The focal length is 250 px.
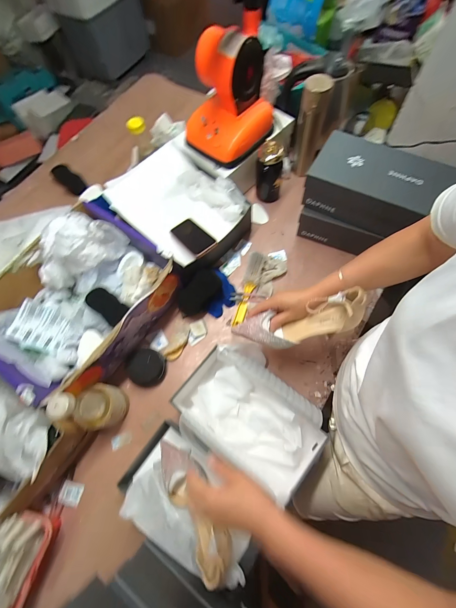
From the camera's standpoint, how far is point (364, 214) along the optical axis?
0.59 meters

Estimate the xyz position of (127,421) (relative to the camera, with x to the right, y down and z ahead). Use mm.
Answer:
(-238, 285, 596)

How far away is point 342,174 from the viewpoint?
57.5 centimetres

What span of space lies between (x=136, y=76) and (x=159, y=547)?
111.57 inches

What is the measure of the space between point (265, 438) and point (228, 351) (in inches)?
7.93

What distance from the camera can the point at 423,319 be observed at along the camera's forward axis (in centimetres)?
24.9

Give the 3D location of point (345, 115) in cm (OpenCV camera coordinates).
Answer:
(37.5, -58.7, 83.0)

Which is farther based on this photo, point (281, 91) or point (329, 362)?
point (281, 91)

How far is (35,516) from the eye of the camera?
49.1cm

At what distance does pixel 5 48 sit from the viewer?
6.135ft

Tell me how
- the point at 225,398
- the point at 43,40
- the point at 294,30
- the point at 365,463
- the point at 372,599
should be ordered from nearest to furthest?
the point at 372,599 → the point at 365,463 → the point at 225,398 → the point at 294,30 → the point at 43,40

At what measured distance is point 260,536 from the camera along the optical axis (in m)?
0.29

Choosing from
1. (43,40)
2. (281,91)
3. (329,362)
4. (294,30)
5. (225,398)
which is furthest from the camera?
(43,40)

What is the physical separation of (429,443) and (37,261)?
809 mm

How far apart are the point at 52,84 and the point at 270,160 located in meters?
2.11

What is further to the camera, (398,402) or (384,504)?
(384,504)

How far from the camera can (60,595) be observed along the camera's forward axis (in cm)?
48.5

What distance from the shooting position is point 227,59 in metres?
0.60

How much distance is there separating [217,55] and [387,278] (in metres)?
0.59

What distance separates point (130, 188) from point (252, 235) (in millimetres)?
357

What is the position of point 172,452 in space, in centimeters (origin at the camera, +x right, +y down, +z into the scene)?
(-11.9, 32.9, 53.9)

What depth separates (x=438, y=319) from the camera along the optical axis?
23.2cm

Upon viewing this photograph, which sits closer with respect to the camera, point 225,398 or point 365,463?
point 365,463
